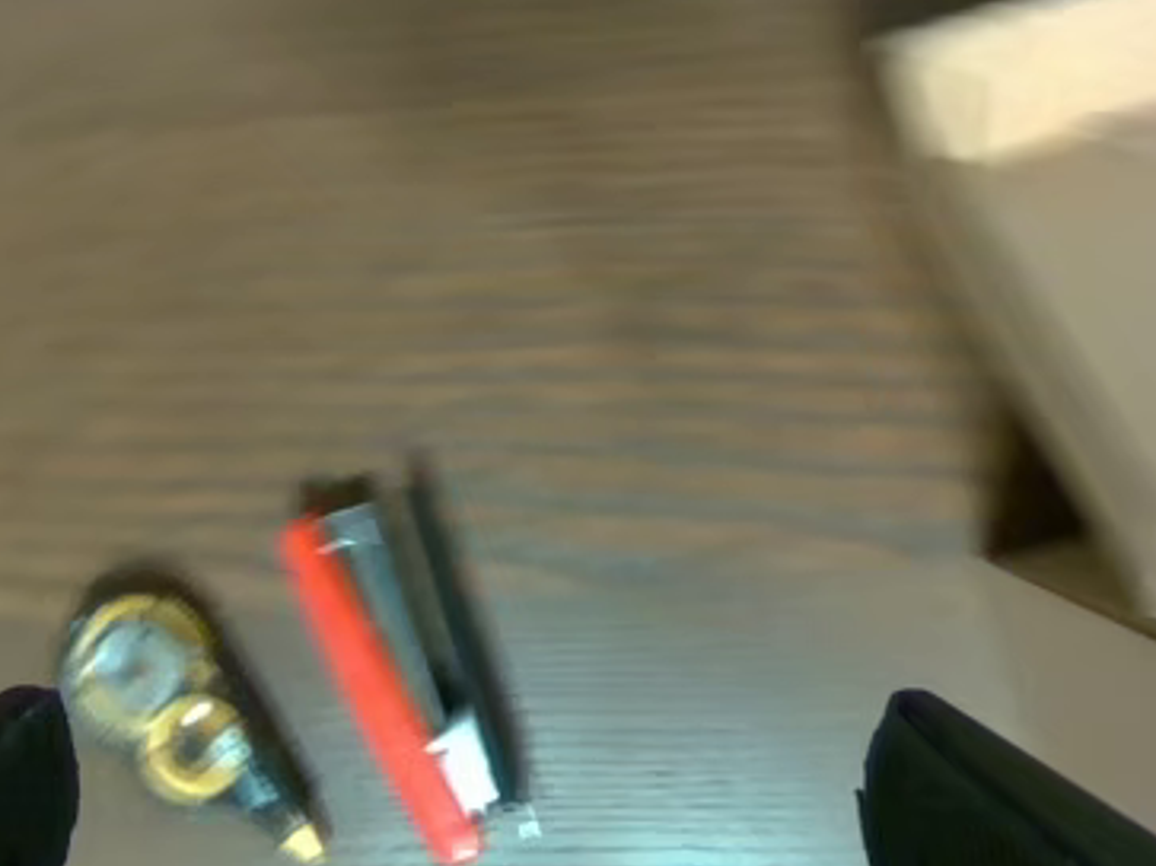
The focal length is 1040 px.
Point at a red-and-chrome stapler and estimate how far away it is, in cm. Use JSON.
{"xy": [371, 555], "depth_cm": 28.7}
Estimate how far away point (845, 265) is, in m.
0.291
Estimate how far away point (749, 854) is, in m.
0.292
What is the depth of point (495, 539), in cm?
29.9
